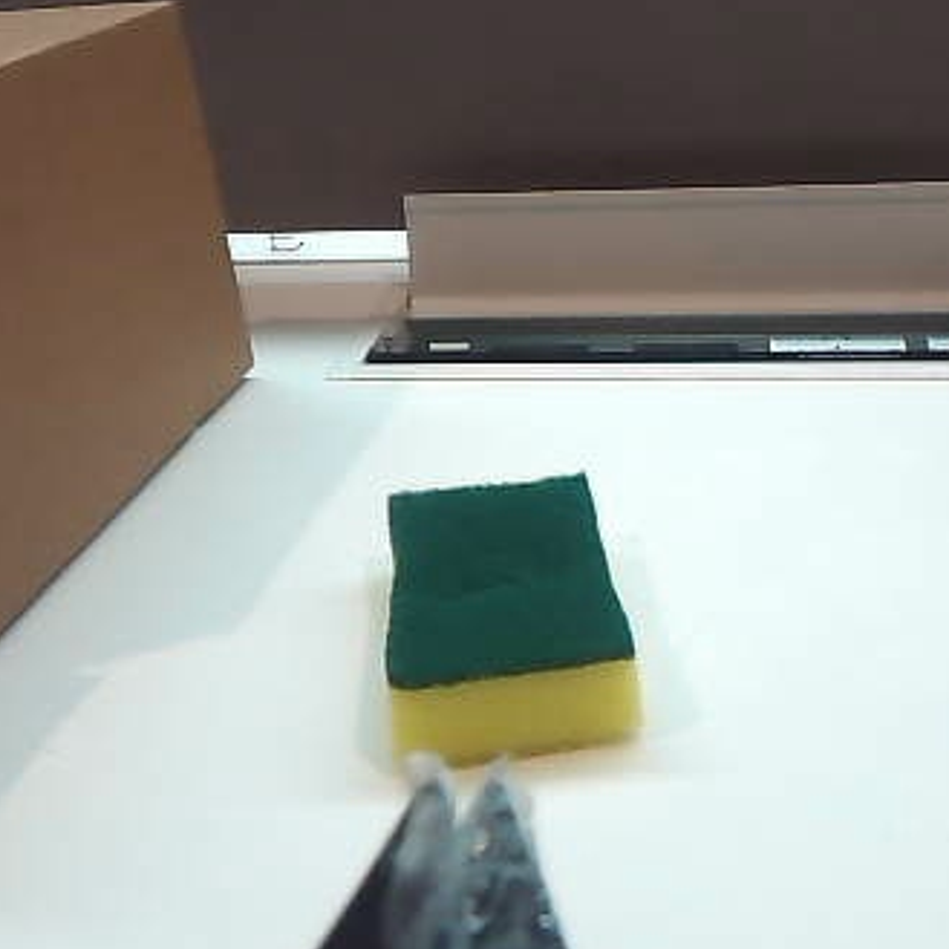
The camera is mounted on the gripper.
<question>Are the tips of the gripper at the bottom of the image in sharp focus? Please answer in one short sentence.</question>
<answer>No, the tips of the gripper appear blurred.</answer>
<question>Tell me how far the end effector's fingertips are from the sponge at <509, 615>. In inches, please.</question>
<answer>The gap is 12 inches.</answer>
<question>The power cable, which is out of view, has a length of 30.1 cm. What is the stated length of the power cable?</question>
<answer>30.1 cm</answer>
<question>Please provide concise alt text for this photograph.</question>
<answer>Green and yellow sponge before a gripper</answer>
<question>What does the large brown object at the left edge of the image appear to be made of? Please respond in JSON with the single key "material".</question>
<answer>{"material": "cardboard"}</answer>
